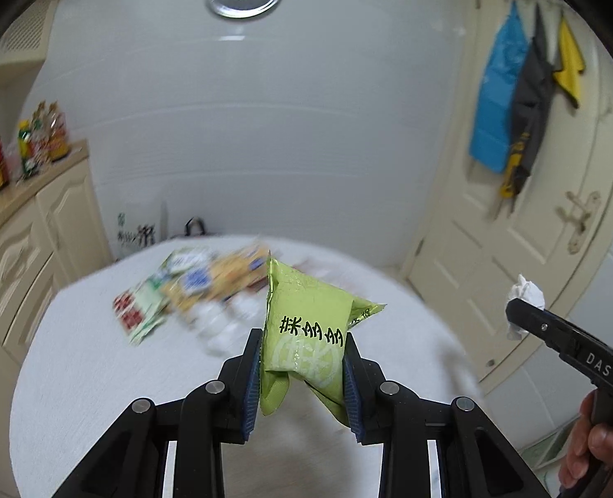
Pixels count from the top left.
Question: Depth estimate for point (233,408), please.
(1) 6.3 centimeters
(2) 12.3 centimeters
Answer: 1

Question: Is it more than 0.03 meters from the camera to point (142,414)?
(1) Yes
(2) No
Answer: 1

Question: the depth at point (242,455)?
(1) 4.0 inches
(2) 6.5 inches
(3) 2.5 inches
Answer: 2

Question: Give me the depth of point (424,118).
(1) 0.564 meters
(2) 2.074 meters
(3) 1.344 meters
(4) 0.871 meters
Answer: 4

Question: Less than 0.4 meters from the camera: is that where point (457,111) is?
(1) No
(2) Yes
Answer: 1

